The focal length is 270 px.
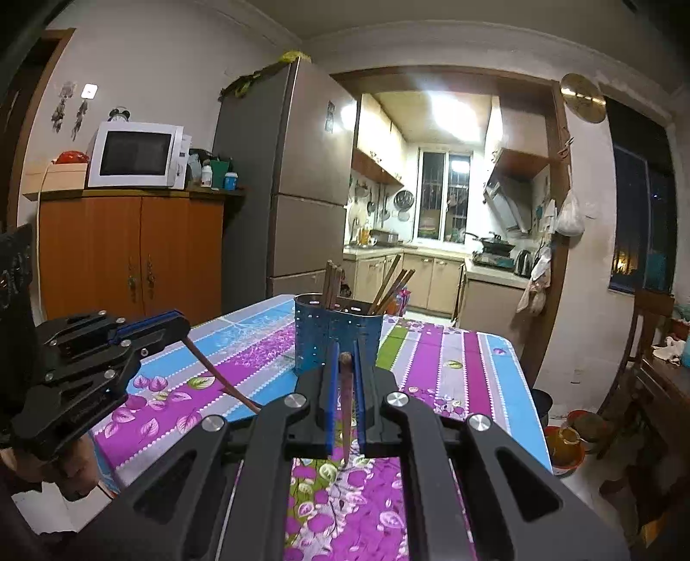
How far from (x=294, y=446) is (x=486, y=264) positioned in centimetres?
236.2

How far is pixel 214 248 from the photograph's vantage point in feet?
3.48

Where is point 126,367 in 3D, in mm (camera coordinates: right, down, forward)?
(-117, 44, 99)

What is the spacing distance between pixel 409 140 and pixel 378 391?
3.92 metres

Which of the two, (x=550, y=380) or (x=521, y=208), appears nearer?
(x=550, y=380)

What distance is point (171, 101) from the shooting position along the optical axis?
89.7cm

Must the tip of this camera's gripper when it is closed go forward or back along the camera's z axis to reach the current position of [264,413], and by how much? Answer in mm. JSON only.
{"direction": "back", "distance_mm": 59}

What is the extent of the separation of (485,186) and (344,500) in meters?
3.19

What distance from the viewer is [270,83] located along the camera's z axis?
974mm

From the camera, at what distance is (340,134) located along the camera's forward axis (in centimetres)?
127.8

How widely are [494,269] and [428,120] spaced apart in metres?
1.89

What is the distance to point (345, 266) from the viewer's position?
2.01m

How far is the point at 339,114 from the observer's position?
121.8 centimetres

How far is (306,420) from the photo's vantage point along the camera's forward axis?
7.4 centimetres

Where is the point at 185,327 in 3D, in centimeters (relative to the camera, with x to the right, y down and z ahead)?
(-10.8, 2.8, 15.3)

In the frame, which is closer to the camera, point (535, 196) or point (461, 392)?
point (461, 392)

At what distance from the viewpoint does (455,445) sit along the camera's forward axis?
6.3 cm

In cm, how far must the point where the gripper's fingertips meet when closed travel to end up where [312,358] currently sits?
32.2

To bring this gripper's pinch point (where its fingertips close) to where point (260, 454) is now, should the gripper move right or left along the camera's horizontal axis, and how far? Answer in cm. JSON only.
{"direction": "left", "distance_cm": 2.3}

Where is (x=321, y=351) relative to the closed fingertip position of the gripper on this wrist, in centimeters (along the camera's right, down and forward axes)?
(-4.1, 7.1, 29.4)

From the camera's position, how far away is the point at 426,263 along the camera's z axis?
10.323 feet

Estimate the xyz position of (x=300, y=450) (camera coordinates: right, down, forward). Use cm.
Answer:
(-1.3, 4.7, 6.5)

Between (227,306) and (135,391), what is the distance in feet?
3.23

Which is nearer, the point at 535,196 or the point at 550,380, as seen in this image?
the point at 550,380

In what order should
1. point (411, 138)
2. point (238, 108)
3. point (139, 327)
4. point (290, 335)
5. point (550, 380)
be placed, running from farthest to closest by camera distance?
point (411, 138)
point (550, 380)
point (238, 108)
point (290, 335)
point (139, 327)

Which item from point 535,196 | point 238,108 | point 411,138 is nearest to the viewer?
point 238,108

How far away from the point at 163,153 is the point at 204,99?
0.72m
